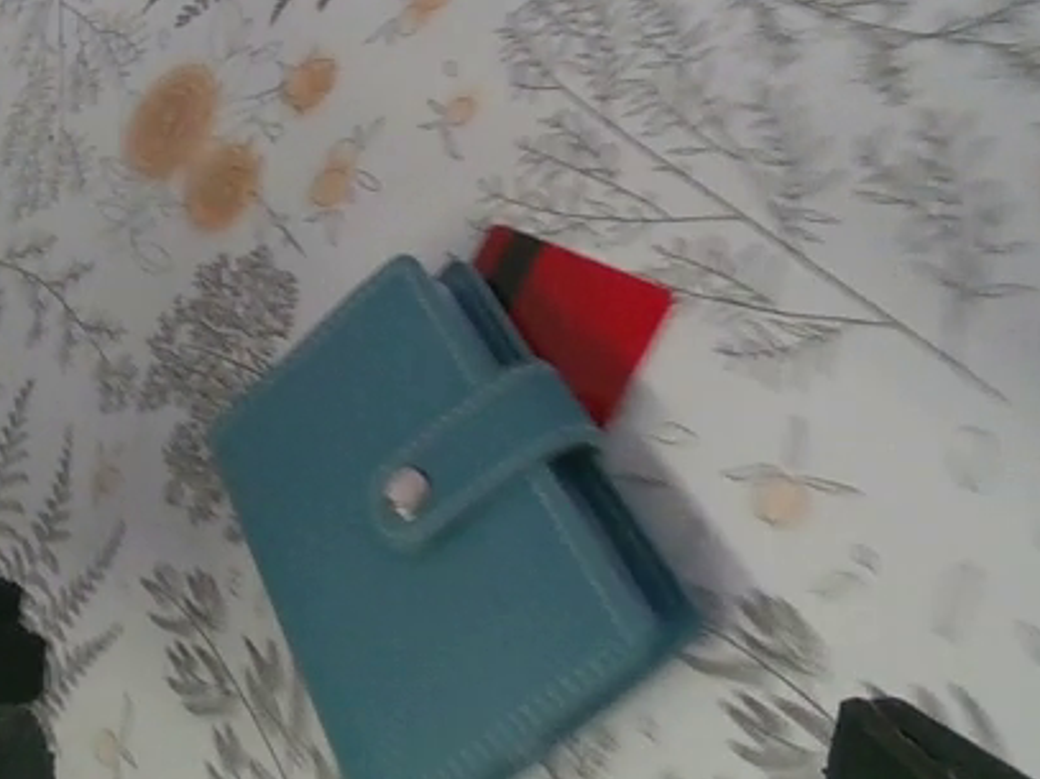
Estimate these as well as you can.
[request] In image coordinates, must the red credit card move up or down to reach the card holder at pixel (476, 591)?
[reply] Down
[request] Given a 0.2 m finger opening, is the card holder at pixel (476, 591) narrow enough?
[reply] Yes
